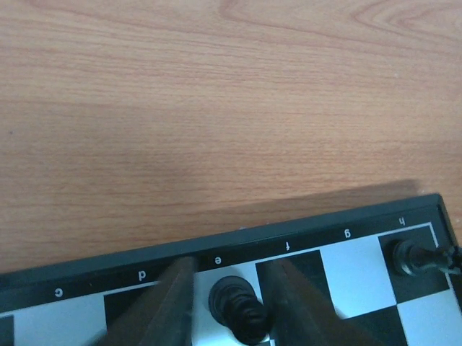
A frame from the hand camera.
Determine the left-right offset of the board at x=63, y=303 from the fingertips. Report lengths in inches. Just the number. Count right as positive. -2.6
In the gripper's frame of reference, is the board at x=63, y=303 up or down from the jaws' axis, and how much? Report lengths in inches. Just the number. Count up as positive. -0.8
